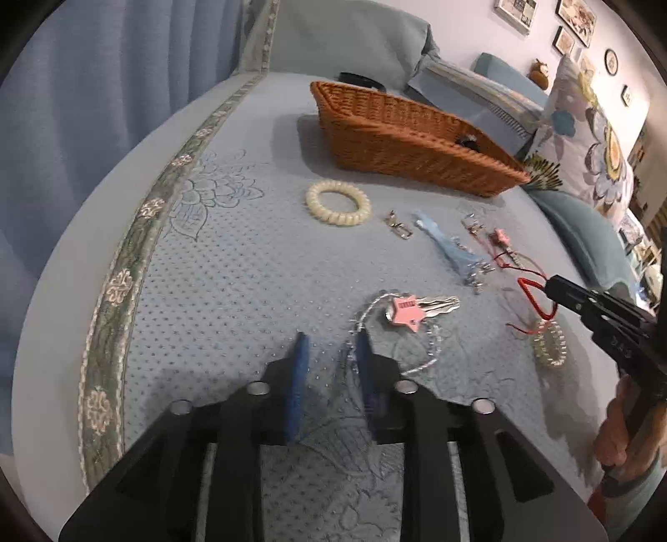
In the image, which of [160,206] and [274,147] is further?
[274,147]

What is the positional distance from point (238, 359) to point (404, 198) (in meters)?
0.21

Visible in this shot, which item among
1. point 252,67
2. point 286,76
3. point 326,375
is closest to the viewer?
point 326,375

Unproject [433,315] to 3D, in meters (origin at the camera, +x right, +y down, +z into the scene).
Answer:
(0.066, 0.026, 0.160)

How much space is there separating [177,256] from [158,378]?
0.08 metres

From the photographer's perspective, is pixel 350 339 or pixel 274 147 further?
pixel 274 147

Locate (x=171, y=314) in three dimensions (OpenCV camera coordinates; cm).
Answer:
(-9.5, 2.2, 12.8)

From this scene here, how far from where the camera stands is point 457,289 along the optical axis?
7.06 inches

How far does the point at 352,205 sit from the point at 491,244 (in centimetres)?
15.1

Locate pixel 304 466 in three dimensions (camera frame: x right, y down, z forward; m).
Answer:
(-0.014, 0.089, 0.096)

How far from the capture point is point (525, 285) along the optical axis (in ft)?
0.62

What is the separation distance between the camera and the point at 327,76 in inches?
32.62

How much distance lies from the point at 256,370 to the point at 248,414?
59 mm

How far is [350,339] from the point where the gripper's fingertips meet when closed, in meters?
0.01

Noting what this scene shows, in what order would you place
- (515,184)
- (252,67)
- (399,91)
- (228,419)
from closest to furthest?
1. (228,419)
2. (515,184)
3. (252,67)
4. (399,91)

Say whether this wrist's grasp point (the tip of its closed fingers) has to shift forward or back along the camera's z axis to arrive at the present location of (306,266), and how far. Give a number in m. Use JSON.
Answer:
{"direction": "forward", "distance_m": 0.035}

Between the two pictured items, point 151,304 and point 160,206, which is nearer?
point 151,304

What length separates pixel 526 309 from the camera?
0.18 metres

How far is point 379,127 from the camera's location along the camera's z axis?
7.31 inches

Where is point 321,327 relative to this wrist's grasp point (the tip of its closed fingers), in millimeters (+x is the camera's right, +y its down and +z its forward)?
(-6, -6, 11)

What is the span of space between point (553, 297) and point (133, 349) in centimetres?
30.2

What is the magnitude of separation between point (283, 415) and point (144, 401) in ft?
0.30

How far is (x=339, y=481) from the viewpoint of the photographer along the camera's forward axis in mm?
94

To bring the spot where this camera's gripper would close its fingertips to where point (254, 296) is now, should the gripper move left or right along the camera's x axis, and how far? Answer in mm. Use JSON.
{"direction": "left", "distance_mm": 46}

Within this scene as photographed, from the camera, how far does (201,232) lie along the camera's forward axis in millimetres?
169

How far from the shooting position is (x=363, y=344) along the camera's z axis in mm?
107

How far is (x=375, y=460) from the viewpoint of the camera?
10.2 cm
